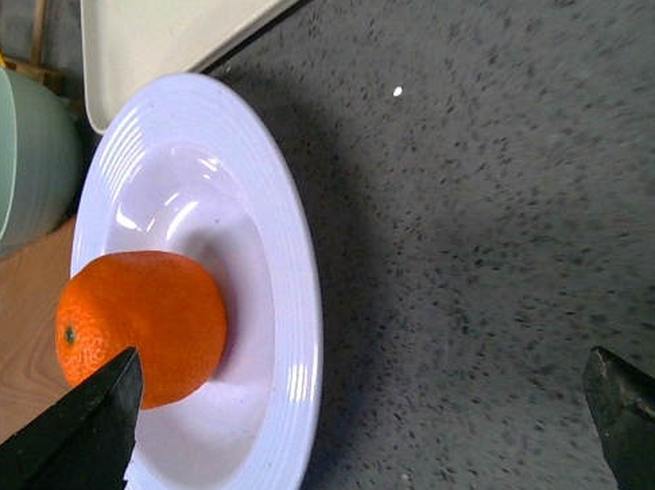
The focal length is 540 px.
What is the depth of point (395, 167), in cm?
19.0
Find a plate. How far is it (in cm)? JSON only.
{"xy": [189, 177], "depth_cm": 26.1}
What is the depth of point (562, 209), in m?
0.145
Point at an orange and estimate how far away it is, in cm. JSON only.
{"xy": [150, 300], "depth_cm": 22.6}
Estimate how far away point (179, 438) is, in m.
0.265
